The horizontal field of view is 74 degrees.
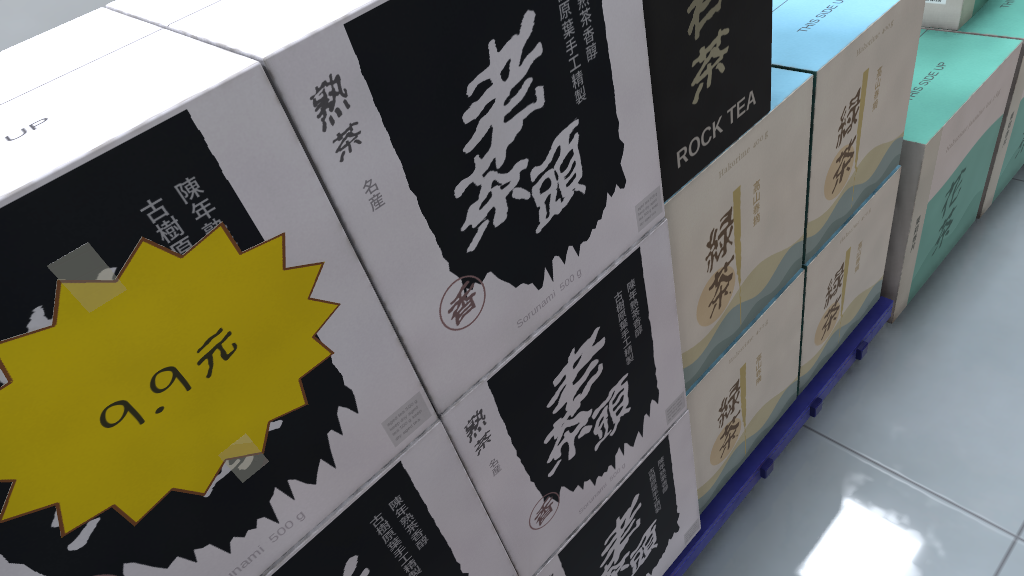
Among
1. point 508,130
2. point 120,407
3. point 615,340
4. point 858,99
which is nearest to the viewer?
point 120,407

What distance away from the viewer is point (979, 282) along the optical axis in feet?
4.14

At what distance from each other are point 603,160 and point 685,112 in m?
0.12

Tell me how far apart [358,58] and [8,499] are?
26.4 cm

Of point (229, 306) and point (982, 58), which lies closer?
point (229, 306)

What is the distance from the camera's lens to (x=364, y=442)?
44.9cm

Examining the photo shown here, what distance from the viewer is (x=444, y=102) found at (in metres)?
0.39

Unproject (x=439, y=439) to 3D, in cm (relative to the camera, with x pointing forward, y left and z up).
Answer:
(49.7, 5.3, -11.1)

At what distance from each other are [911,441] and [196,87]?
3.708 feet

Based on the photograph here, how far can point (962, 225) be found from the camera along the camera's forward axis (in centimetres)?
132.0

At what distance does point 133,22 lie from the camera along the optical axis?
1.391 feet

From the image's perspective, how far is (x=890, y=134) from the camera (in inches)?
36.77

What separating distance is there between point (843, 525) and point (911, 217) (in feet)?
1.61

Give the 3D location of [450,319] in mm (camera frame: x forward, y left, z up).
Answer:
(464, 42, -22)

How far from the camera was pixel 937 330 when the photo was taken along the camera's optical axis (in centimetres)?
120.5

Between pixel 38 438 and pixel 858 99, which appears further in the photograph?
pixel 858 99

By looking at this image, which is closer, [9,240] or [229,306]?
[9,240]

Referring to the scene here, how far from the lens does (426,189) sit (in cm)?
40.9

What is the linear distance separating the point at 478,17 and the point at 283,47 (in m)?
0.12

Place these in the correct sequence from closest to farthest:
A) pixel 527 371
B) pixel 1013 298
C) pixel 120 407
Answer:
1. pixel 120 407
2. pixel 527 371
3. pixel 1013 298

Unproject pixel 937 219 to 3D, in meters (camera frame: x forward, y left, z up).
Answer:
(1.182, -0.740, 0.119)

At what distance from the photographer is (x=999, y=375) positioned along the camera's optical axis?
1113 mm

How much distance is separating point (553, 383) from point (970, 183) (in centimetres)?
108.1
